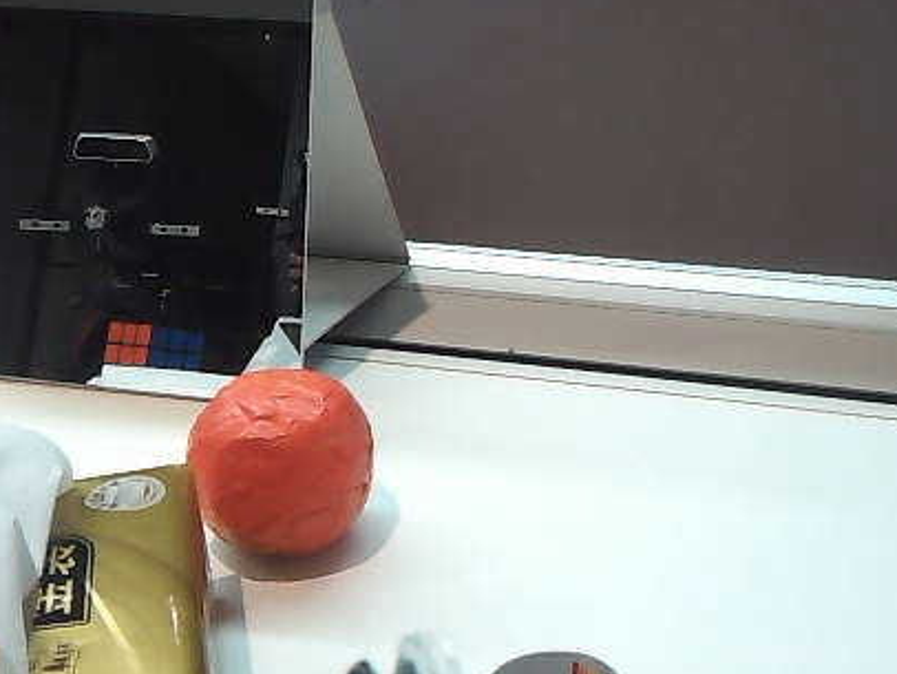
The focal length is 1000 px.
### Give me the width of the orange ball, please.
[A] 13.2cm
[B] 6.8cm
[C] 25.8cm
[B]

